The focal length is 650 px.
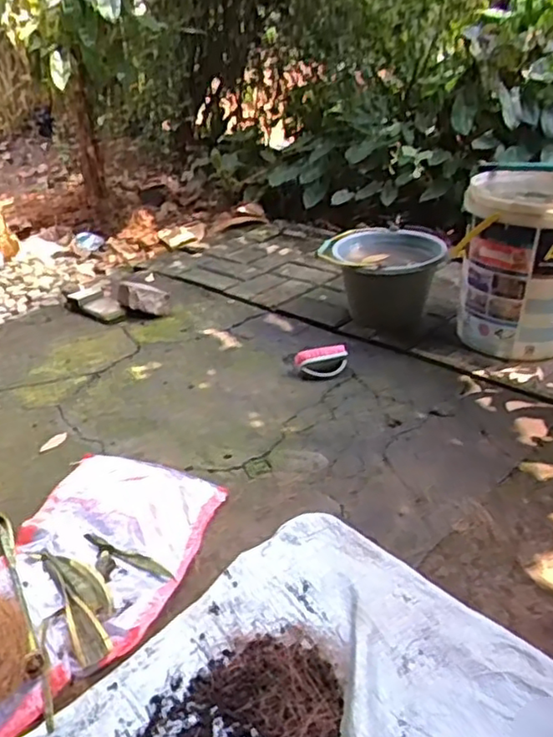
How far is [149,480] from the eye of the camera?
115.6 centimetres

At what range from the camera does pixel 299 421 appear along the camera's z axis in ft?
4.568

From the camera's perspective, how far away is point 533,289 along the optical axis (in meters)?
1.552

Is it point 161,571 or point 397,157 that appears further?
point 397,157

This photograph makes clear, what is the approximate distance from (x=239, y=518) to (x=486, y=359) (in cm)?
80.4

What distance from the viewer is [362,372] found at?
62.41 inches

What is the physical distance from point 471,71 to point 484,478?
6.593ft

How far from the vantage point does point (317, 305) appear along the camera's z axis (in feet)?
6.659

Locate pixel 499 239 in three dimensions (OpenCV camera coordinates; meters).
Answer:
(0.501, -0.289, 1.501)

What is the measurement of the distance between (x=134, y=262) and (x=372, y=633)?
1878 millimetres

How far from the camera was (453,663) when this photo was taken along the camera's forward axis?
0.838 m

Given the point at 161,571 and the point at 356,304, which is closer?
the point at 161,571

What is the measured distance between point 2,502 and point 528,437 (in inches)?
40.04

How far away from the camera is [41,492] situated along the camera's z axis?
1157 mm

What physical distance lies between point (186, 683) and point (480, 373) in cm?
104.4

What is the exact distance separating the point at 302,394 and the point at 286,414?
9.4 centimetres

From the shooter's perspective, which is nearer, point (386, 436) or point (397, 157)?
point (386, 436)

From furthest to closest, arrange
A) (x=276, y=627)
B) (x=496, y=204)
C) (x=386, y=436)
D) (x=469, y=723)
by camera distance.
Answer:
(x=496, y=204) → (x=386, y=436) → (x=276, y=627) → (x=469, y=723)

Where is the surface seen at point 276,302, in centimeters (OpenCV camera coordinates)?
(-0.2, -20.9, 208.5)

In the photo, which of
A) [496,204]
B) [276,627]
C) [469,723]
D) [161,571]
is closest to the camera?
[469,723]

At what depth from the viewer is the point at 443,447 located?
130.7cm

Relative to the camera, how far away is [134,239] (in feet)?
9.023

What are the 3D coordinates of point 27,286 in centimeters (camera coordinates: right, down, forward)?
(-84.5, -27.7, 220.5)
